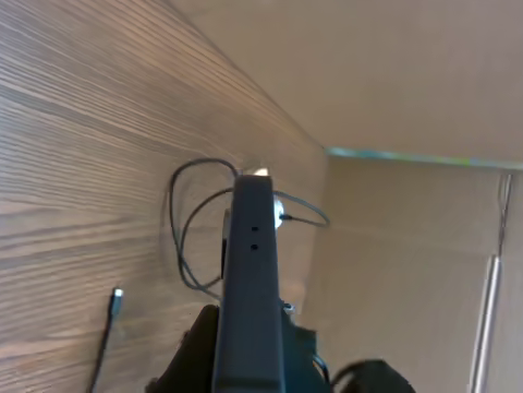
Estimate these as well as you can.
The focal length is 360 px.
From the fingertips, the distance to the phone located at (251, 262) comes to 0.8 inches.
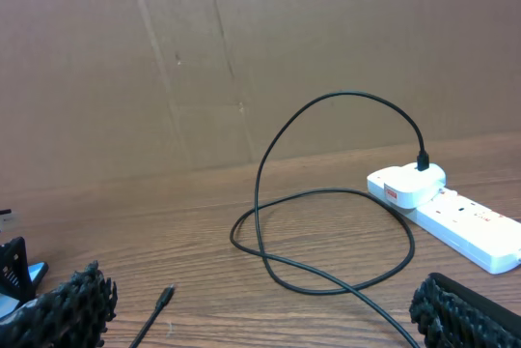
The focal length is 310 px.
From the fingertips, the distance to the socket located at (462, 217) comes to 12.7 inches.
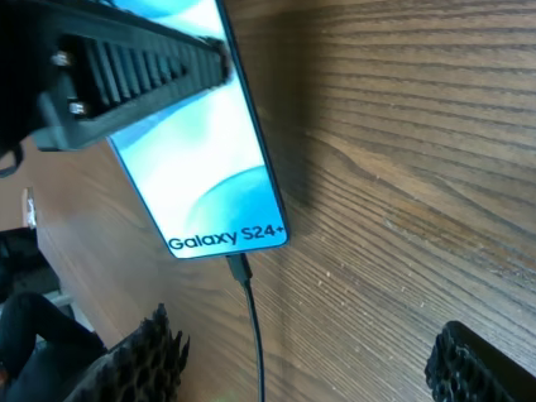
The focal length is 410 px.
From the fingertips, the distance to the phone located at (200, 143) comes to 5.2 inches.
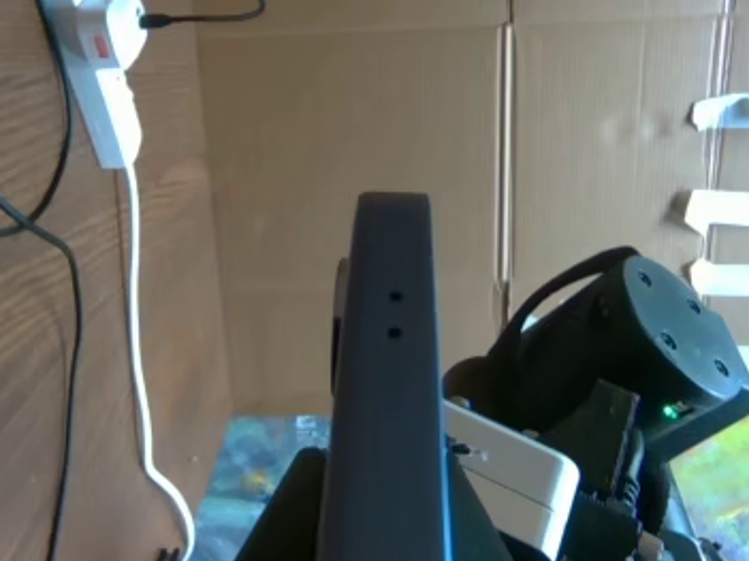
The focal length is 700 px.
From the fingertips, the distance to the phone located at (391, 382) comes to 0.8 inches.
